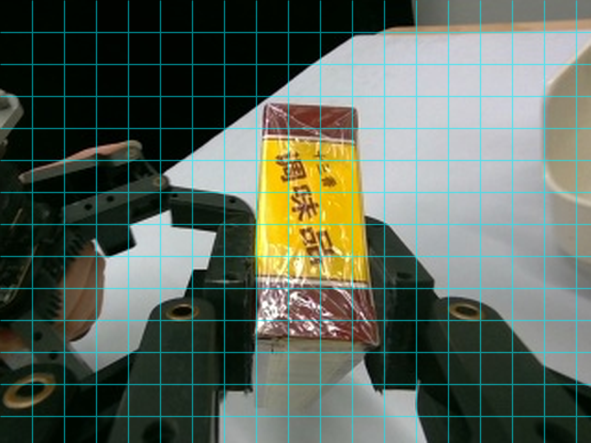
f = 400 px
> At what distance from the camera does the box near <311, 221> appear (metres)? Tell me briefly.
Roughly 0.090 m from the viewpoint.
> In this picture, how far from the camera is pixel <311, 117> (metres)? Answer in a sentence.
That's 0.112 m.
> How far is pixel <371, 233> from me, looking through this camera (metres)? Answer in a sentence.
Pixel <371, 233> sits about 0.099 m away.
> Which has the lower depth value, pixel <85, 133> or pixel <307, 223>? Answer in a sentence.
The closer one is pixel <307, 223>.
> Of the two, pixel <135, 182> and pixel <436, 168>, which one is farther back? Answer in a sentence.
I think pixel <436, 168>.
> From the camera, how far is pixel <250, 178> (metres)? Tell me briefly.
Somewhere near 0.390 m.
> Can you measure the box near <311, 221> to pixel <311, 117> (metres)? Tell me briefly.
Close to 0.036 m.
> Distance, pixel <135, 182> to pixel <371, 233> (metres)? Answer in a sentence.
That's roughly 0.139 m.
